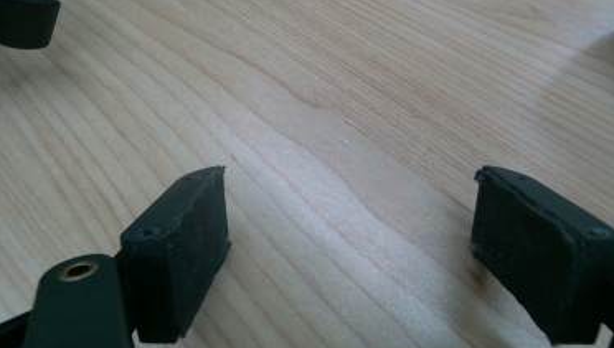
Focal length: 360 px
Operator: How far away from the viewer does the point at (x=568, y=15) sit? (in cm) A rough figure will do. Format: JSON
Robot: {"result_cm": 14}
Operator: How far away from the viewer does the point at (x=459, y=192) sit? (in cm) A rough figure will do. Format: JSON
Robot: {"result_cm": 11}
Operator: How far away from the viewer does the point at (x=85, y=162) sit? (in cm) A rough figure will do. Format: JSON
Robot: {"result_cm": 12}
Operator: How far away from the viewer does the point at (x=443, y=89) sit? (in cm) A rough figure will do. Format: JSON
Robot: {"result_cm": 13}
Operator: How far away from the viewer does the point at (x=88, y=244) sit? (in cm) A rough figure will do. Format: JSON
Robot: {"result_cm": 11}
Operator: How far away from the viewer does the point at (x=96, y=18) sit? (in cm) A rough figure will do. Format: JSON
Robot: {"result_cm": 16}
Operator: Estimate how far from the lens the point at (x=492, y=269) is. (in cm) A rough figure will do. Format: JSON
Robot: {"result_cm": 9}
